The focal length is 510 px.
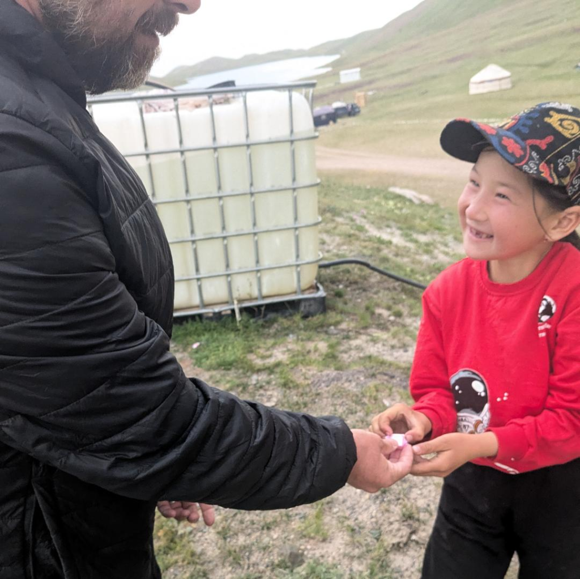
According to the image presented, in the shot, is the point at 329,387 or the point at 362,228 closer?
the point at 329,387

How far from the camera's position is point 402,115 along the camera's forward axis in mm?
5012

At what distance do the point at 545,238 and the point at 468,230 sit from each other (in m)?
0.15

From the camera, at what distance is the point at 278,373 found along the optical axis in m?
2.92

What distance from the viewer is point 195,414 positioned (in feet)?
2.64

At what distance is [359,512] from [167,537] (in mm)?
730

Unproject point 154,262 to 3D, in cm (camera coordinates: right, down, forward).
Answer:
(-25, -5, 96)

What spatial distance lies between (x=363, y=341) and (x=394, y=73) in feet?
10.3

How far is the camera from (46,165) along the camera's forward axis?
650mm

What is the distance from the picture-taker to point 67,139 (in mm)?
677

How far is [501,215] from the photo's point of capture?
1.06 meters

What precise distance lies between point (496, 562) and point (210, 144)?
8.48 ft

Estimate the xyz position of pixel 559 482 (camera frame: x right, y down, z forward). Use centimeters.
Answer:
(57, 41, 109)

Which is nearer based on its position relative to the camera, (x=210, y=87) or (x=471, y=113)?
(x=210, y=87)

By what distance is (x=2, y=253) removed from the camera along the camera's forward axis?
2.03 ft

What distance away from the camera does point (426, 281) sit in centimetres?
419

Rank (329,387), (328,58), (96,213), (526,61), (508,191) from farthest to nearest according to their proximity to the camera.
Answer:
(328,58) → (526,61) → (329,387) → (508,191) → (96,213)

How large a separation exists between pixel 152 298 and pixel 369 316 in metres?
2.75

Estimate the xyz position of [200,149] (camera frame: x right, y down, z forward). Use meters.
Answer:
(-0.53, -0.83, 3.06)

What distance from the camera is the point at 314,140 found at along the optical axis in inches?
125

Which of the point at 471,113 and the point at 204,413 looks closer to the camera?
the point at 204,413

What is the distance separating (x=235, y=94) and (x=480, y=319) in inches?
93.6

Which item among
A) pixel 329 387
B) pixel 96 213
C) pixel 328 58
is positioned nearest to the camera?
pixel 96 213
